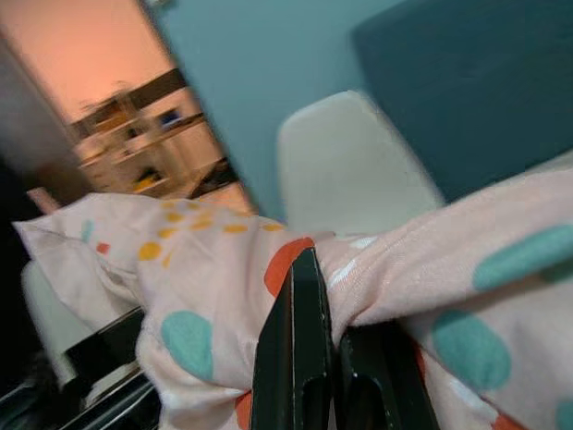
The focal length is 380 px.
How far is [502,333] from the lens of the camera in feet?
0.211

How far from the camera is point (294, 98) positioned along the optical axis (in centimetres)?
92.2

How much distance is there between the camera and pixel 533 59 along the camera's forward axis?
2.750 feet

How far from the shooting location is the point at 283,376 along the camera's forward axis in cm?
6.8

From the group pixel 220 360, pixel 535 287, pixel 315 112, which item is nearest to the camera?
pixel 535 287

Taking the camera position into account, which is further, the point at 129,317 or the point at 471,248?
the point at 129,317

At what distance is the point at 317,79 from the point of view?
0.902 metres

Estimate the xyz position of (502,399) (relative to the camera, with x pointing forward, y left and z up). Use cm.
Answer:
(6.7, -3.9, -3.3)

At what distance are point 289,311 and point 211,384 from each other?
47 mm

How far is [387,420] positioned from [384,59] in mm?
927

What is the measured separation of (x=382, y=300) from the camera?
0.228 ft

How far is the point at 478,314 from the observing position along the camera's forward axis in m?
0.066

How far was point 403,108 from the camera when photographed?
2.958ft

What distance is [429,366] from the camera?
0.074 metres

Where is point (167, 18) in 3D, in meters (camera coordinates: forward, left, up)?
(0.892, 0.284, 0.470)

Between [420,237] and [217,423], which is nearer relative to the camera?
[420,237]

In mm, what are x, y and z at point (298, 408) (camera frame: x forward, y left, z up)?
(64, -2, -33)

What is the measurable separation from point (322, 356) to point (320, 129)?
30.86 inches

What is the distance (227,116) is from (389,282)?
0.940 m

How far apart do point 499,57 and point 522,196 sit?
960 millimetres

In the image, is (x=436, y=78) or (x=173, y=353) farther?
(x=436, y=78)

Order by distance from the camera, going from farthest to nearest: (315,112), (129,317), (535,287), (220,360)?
(315,112) → (129,317) → (220,360) → (535,287)

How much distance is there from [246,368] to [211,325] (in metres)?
0.018
